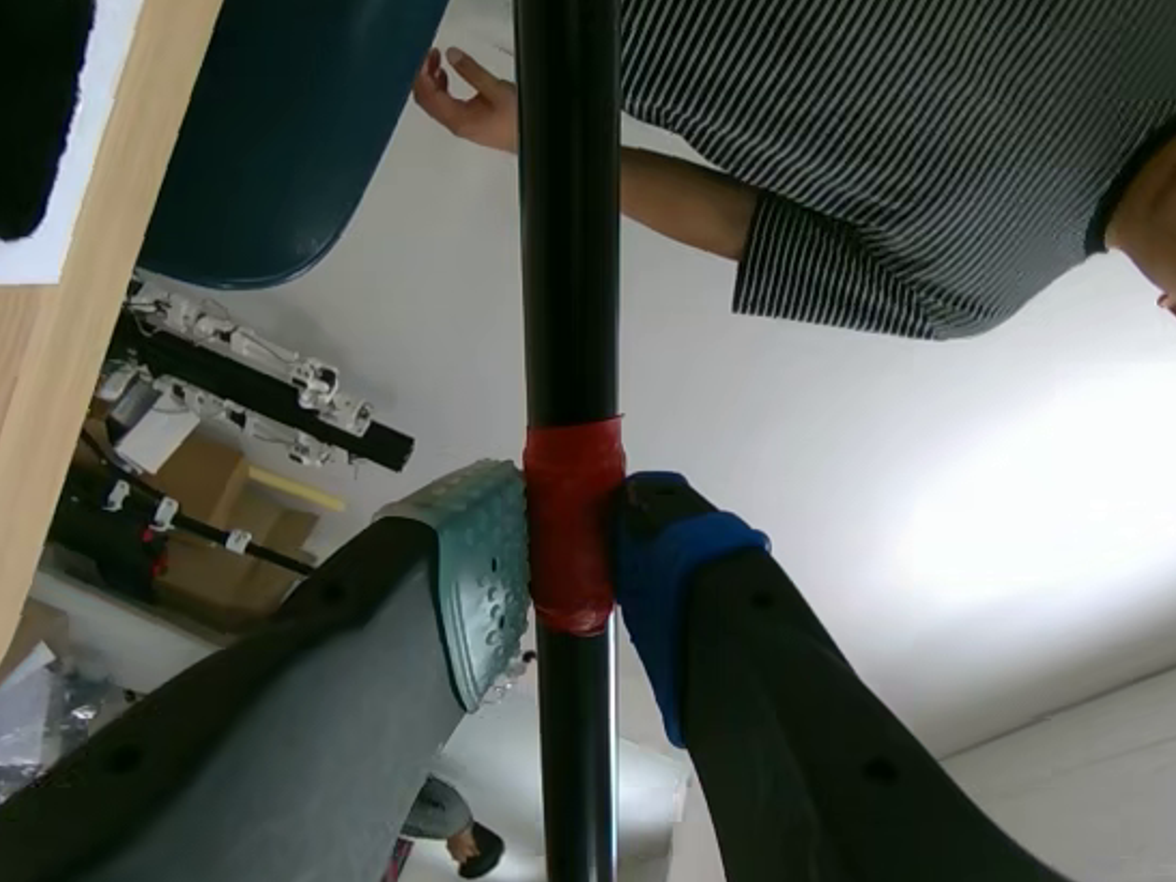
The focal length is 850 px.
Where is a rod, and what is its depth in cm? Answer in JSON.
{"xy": [566, 285], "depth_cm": 11.0}
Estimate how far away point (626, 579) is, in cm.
11.9
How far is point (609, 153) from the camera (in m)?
0.107
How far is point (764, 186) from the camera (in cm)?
77.7
